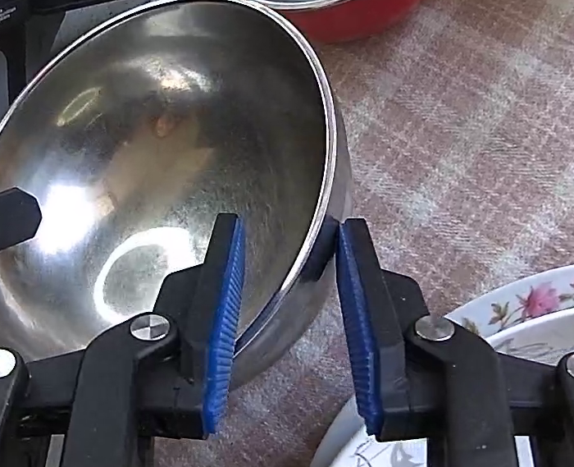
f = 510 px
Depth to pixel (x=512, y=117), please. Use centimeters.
19.6
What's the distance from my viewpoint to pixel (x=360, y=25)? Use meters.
0.196
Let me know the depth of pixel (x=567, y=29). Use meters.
0.189
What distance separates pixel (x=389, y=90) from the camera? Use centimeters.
22.1
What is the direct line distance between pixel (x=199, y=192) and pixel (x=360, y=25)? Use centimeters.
9.6
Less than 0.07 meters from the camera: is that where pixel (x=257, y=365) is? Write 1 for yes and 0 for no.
0
